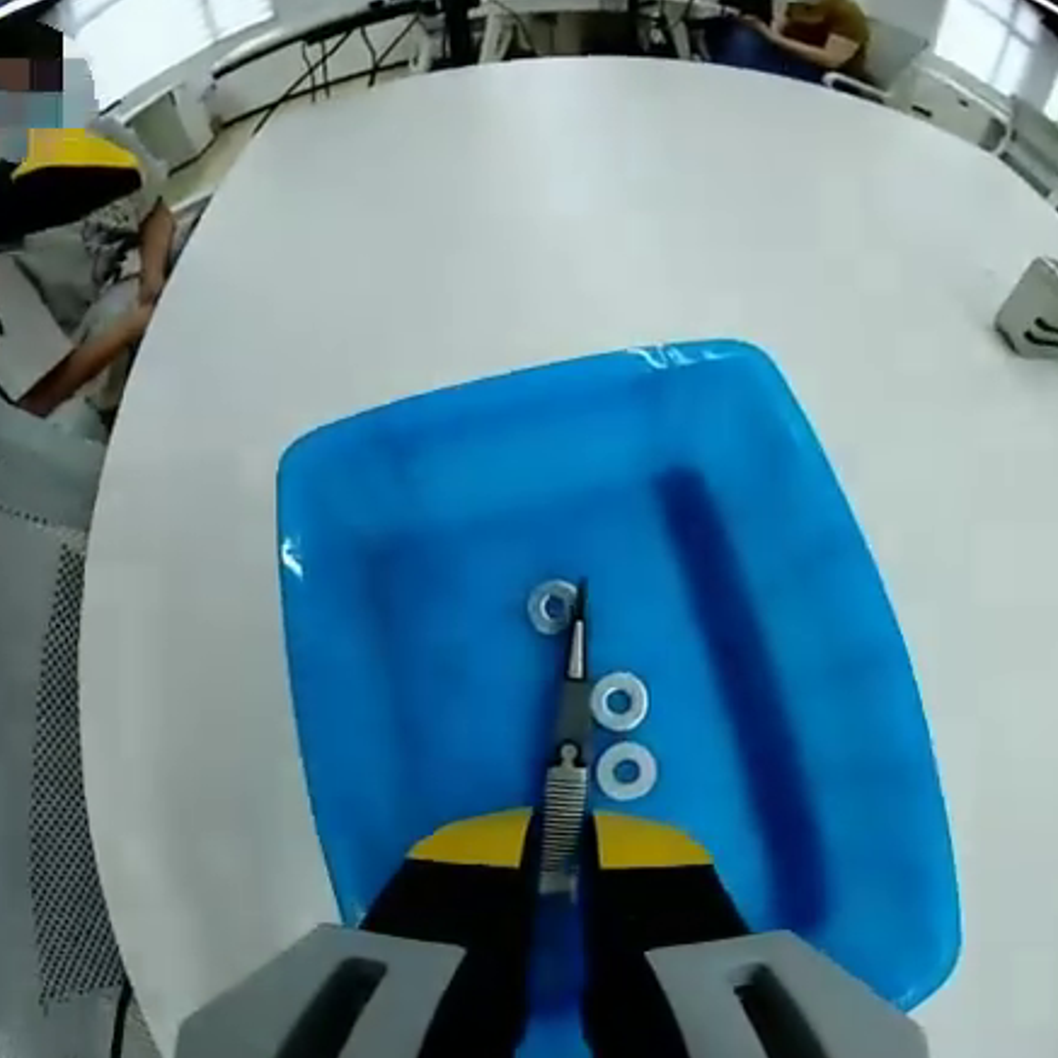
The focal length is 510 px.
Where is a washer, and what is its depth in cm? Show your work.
Location: (623, 720)
Edges: (619, 671), (619, 732)
Size in pixels = 732 - 671 = 61 px
Physical size ≈ 1.6 cm
Depth = focal length * physical size / size in pixels = 510 * 1.6 / 61 = 13.4 cm
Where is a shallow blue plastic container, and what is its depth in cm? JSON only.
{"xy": [659, 475], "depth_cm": 15.4}
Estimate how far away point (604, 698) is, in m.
0.13
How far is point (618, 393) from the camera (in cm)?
11.7
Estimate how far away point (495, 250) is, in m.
0.20
